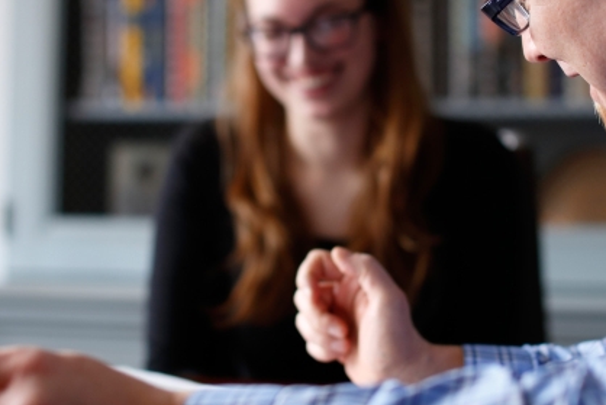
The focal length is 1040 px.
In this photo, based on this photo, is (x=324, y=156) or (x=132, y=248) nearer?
(x=324, y=156)

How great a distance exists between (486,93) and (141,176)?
861 millimetres

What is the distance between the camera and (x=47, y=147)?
2465mm

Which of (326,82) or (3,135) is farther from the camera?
(3,135)

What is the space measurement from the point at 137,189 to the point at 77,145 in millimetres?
178

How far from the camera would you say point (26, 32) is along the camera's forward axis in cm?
246

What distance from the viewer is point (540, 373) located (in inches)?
22.0

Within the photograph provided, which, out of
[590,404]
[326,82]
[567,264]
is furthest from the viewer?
[567,264]

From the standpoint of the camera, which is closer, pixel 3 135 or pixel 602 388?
pixel 602 388

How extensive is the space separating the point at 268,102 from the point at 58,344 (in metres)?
0.86

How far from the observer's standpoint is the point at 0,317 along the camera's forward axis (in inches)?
95.9

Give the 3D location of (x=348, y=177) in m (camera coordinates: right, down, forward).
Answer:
(0.08, -0.04, 1.86)

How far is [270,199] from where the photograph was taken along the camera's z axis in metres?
1.80

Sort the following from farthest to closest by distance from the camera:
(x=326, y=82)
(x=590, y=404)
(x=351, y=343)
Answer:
(x=326, y=82), (x=351, y=343), (x=590, y=404)

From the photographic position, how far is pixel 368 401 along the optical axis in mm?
576

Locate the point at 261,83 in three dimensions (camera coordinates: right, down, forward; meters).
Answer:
(-0.08, -0.22, 1.92)

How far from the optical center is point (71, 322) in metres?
2.39

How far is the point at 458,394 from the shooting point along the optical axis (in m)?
0.56

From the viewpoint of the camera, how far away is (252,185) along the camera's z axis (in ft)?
6.03

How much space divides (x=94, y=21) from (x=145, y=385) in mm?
2013

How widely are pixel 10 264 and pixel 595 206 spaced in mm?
1358

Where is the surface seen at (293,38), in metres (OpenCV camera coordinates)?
(-0.02, -0.28, 1.77)

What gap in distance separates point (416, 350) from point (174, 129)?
1750 millimetres
